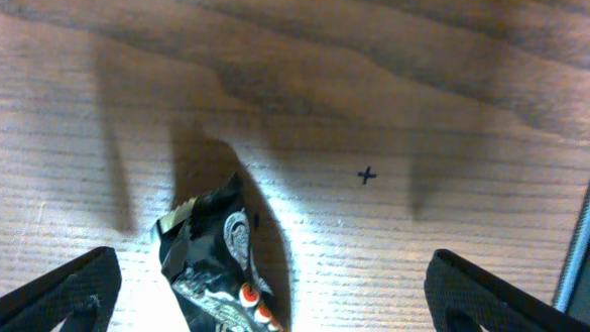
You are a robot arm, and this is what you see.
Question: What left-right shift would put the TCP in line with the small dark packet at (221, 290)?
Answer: 11 millimetres to the left or so.

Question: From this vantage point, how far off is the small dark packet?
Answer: Around 84 millimetres.

